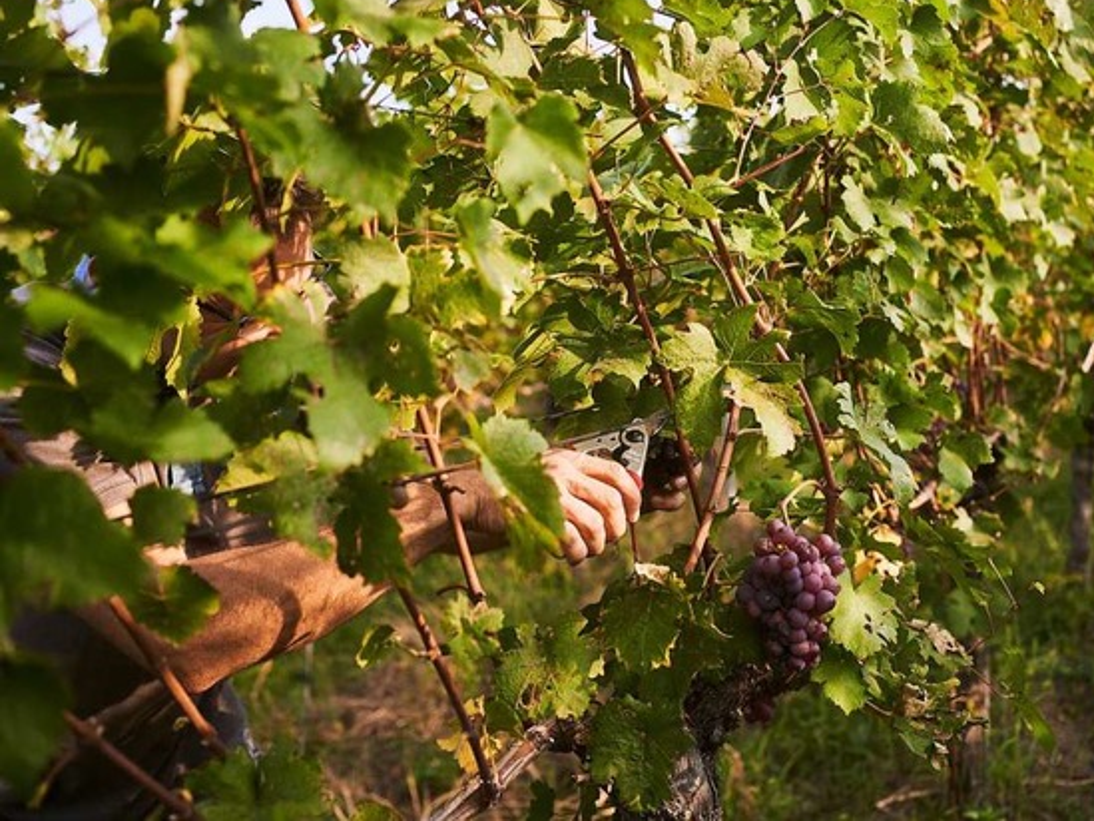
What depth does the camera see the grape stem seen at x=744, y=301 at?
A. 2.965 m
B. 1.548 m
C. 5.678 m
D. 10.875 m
B
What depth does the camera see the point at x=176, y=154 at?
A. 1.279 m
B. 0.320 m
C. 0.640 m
A
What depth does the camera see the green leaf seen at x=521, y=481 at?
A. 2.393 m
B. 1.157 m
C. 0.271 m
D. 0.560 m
B
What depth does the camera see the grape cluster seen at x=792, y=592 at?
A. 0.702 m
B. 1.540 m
B
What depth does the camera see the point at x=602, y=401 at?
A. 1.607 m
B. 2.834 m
A
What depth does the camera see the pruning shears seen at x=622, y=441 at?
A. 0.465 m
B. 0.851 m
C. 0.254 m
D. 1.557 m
D
